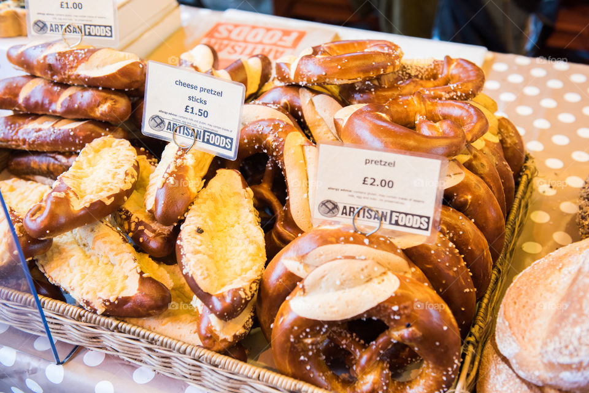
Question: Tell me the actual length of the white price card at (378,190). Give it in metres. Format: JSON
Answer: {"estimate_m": 0.102}

